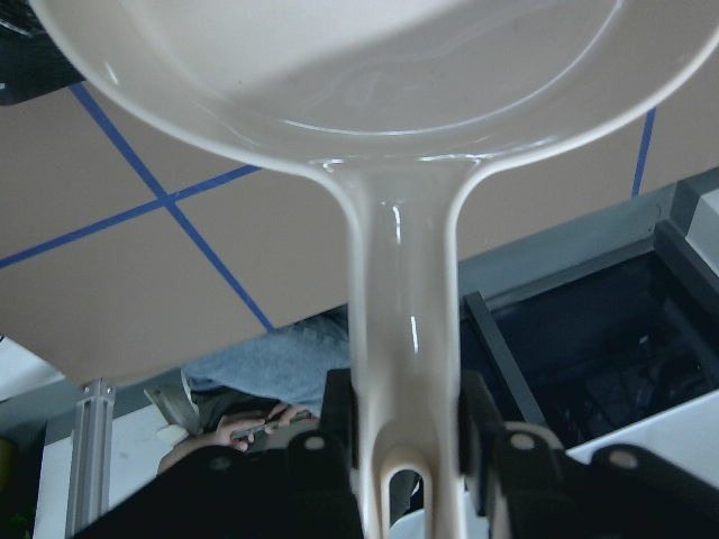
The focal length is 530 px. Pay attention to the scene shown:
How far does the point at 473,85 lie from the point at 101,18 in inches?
4.72

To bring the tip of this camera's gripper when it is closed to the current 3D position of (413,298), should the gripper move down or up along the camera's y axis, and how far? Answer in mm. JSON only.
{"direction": "up", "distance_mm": 30}

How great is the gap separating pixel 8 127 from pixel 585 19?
39.2 centimetres

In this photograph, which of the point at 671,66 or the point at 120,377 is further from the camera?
the point at 120,377

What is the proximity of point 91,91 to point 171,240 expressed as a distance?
0.520 feet

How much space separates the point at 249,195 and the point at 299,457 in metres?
0.404

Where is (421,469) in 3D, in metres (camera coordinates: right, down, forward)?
(0.014, 0.053, 0.138)

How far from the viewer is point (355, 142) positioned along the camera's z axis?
0.188 meters

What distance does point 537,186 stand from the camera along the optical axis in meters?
0.574

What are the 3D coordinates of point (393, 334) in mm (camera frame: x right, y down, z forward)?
(7, 18, 142)

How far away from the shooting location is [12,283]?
48.8 cm

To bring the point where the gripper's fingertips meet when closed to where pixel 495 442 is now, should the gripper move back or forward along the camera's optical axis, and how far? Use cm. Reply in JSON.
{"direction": "back", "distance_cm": 4.8}

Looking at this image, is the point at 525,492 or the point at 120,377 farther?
the point at 120,377

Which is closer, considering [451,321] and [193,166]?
[451,321]

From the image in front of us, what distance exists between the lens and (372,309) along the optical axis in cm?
14.3

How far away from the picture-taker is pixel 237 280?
56.0 cm

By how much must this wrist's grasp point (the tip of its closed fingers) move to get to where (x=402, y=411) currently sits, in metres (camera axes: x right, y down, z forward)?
(-0.002, 0.000, -0.019)

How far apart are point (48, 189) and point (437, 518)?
1.383 ft

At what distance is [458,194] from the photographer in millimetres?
146

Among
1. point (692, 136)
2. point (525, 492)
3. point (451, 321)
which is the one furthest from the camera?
point (692, 136)

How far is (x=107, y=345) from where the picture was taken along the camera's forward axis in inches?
22.99

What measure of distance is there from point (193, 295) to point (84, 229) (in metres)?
0.133

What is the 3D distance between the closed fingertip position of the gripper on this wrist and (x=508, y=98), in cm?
11.0

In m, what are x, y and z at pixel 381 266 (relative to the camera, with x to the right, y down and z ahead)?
(0.003, 0.000, 0.144)

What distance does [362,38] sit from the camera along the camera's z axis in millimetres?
184

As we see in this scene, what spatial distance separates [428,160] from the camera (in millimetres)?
150

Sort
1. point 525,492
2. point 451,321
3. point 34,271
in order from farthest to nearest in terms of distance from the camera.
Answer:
point 34,271
point 451,321
point 525,492
